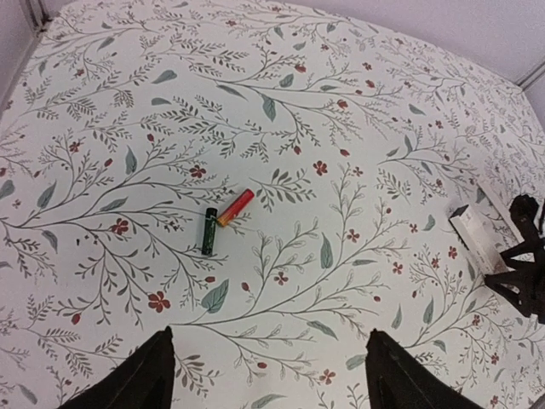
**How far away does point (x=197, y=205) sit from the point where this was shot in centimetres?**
26.1 cm.

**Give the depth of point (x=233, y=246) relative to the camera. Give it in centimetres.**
Looks like 25.5 cm.

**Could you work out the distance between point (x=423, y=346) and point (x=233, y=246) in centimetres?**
About 22.8 cm, straight-line.

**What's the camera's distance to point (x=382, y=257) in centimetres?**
Close to 28.3 cm.

